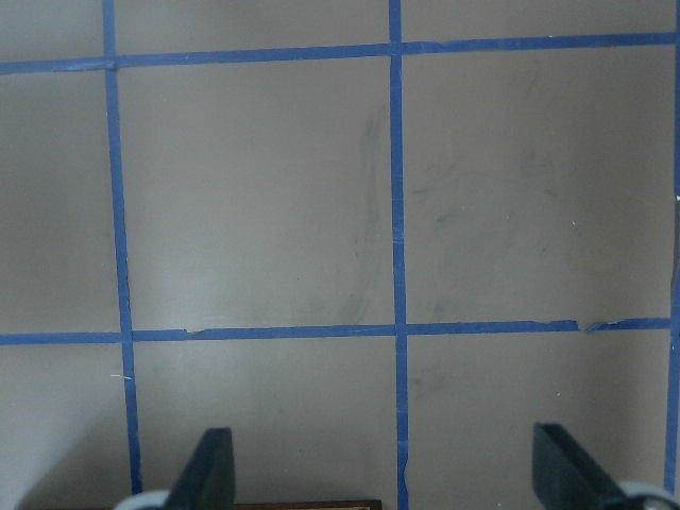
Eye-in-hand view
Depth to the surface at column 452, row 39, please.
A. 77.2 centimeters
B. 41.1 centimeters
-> B
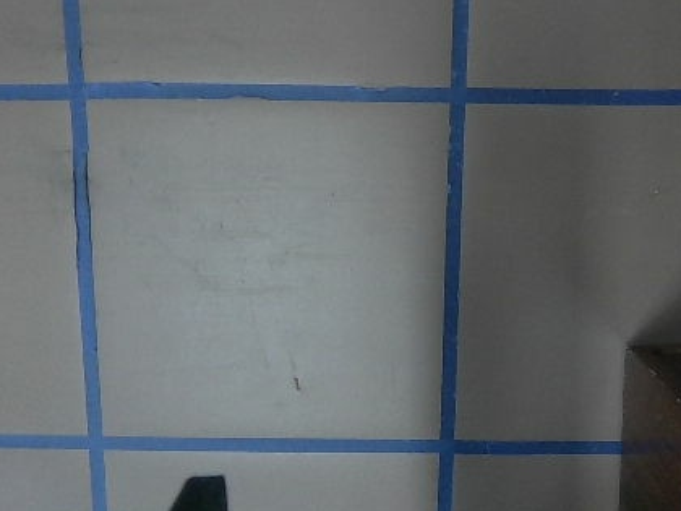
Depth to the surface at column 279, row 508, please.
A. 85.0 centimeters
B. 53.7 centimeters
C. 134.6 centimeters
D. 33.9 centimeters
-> B
